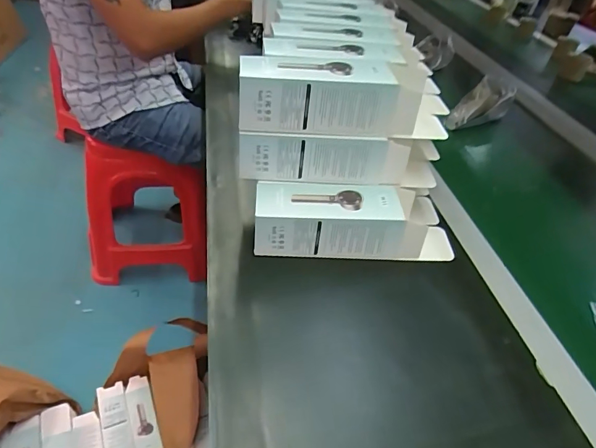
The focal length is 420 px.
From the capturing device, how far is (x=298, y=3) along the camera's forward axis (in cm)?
62.4

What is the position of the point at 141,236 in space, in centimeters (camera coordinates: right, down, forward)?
(-59.8, 4.6, 159.7)

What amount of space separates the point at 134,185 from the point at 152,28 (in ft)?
2.643

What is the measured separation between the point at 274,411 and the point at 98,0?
0.838 meters

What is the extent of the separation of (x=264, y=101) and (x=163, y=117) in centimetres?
66.9

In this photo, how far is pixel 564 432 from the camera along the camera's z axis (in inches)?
13.58

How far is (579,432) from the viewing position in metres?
0.345

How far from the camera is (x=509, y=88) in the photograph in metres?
0.789

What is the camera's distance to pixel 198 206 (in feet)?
3.772

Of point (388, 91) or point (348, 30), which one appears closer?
point (388, 91)

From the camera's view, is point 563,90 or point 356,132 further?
point 563,90

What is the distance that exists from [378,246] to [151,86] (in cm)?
80.7

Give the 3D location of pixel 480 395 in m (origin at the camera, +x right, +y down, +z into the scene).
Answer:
(0.160, 0.150, 0.368)

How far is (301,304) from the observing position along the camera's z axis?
420mm

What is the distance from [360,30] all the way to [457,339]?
1.302 feet

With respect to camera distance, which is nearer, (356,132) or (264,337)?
(264,337)

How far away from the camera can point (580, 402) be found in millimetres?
361

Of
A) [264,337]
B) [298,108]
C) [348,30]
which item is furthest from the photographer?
[348,30]

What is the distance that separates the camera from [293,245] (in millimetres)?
462

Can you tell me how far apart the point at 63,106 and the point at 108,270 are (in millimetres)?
983

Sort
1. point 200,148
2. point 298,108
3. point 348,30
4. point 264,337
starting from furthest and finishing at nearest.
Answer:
point 200,148, point 348,30, point 298,108, point 264,337

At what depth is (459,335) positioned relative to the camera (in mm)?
416

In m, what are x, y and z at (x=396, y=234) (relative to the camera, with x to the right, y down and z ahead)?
(0.109, 0.011, 0.463)
